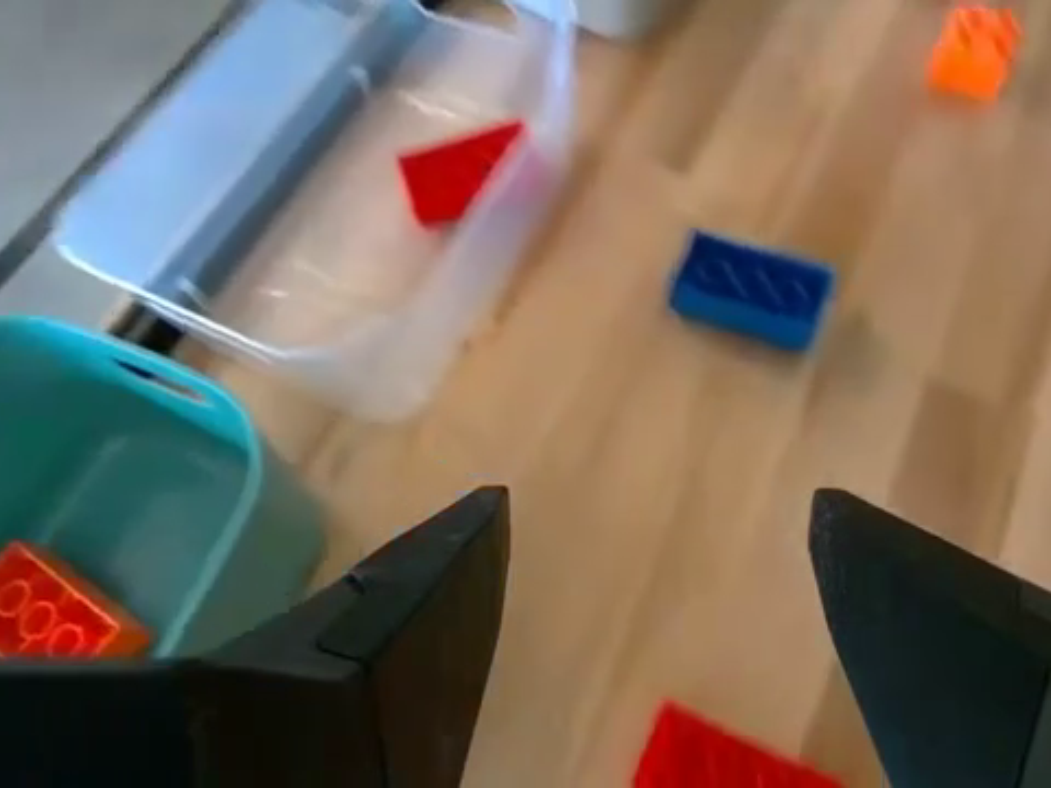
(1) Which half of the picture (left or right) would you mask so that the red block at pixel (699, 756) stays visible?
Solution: left
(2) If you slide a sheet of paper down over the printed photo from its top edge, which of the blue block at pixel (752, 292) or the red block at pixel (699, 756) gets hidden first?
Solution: the blue block
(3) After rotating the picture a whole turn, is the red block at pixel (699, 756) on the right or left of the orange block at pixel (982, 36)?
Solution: left
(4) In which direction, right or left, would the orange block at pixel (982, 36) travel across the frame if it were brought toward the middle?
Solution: left
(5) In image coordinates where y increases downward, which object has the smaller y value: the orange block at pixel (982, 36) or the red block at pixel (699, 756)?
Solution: the orange block
